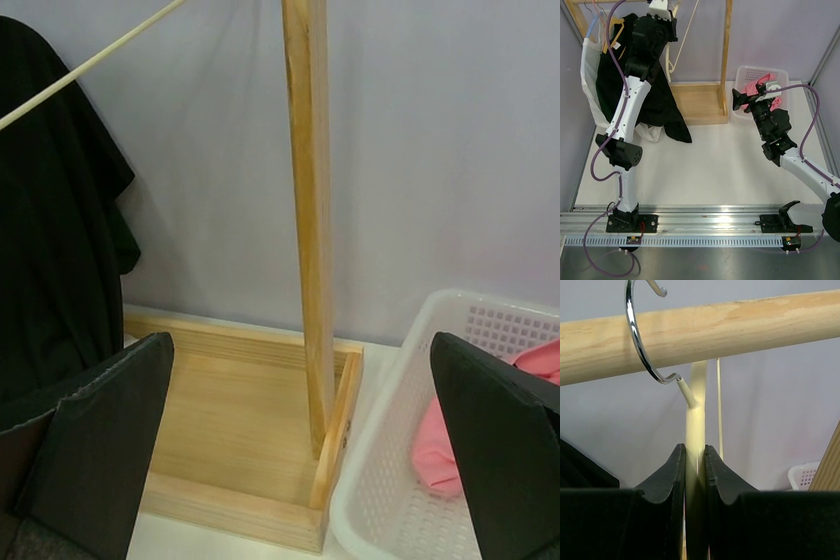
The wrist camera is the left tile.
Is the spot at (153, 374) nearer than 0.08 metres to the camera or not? no
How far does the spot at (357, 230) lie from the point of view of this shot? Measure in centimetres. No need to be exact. I'd say 56 centimetres.
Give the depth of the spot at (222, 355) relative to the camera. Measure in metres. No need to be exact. Around 0.63 metres.
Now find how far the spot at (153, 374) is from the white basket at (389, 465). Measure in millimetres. 355 millimetres or so.
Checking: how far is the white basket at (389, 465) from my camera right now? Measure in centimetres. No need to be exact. Roughly 42 centimetres.
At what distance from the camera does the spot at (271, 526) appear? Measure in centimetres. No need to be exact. Around 41 centimetres.
